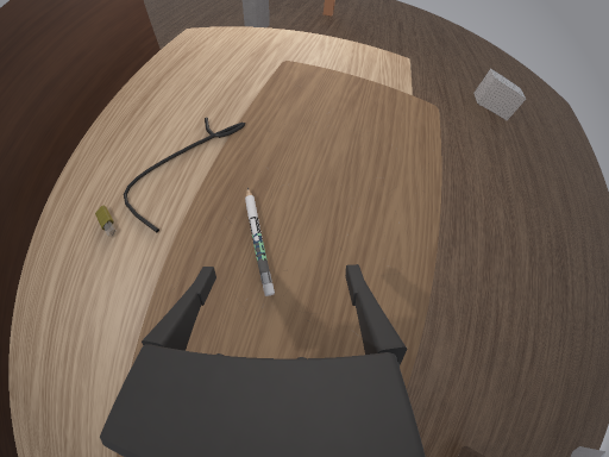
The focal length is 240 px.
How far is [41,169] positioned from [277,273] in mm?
540

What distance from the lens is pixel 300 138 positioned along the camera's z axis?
28.3cm

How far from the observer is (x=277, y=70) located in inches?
13.11

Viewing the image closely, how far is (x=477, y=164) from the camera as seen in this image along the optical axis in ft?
4.165

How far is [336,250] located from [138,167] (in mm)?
271

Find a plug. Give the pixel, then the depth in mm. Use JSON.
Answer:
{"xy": [105, 220], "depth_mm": 221}

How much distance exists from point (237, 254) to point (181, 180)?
0.116 m

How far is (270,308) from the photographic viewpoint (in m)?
0.215

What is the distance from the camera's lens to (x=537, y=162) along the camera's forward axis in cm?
138.5

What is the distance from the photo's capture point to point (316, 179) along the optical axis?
0.867ft

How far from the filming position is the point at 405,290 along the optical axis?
0.227 metres

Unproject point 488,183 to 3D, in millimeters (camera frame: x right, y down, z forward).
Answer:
(1177, -286, 1225)

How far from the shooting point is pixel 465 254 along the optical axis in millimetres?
1054

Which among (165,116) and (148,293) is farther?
(165,116)

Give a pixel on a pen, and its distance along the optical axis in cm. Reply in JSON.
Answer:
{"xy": [258, 245], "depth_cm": 22.5}

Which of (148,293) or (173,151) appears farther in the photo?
(173,151)

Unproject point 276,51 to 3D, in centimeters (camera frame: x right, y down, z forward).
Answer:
(-5.1, -32.0, 35.7)

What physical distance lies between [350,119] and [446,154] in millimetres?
1304
